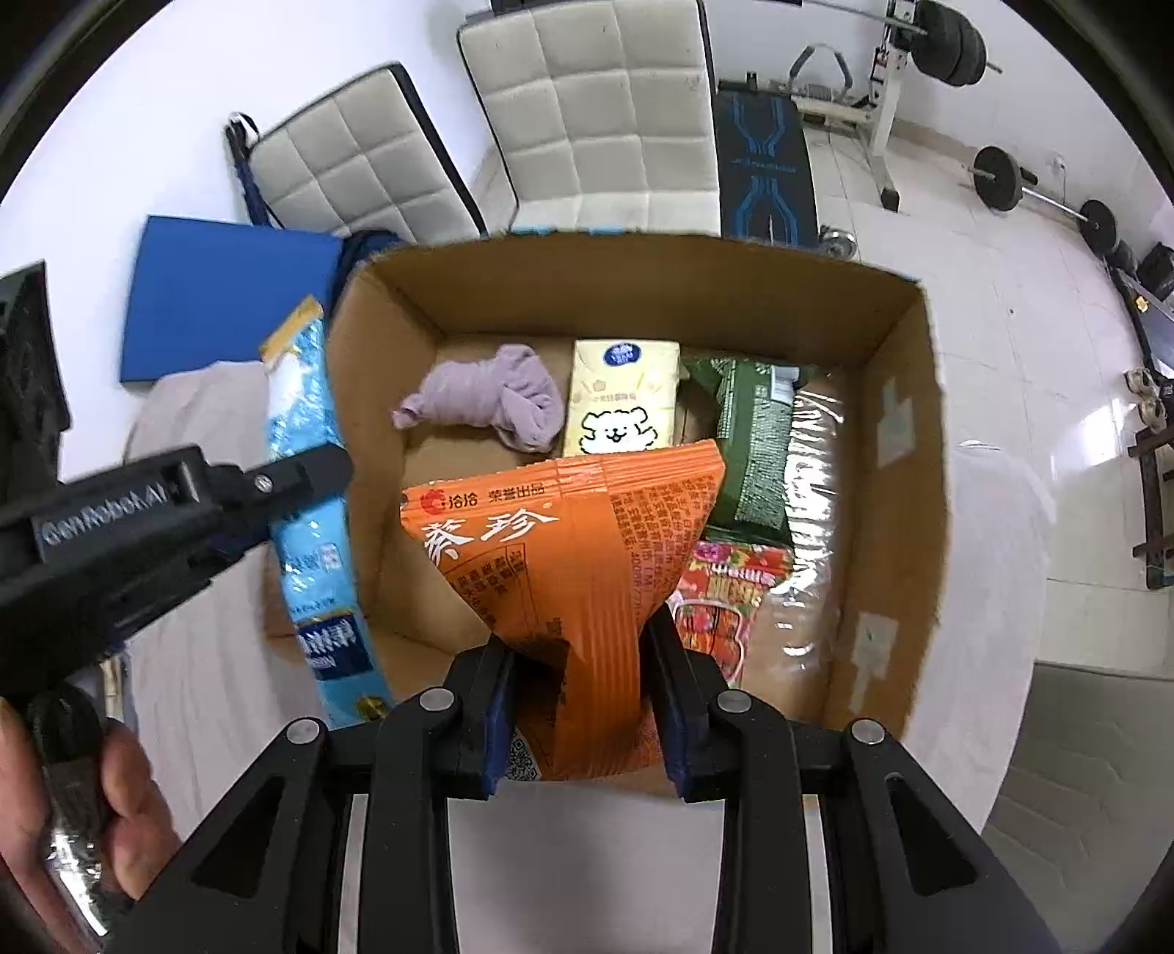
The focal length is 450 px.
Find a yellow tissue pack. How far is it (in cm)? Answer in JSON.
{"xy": [624, 404], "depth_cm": 24.9}
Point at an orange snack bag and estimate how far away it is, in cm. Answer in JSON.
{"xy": [573, 529], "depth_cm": 8.0}
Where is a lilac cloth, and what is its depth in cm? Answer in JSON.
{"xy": [492, 397], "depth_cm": 27.4}
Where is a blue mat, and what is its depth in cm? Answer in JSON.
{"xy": [221, 294], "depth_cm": 52.2}
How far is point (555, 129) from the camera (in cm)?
60.2
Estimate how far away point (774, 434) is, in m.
0.224
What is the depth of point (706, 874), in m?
0.222
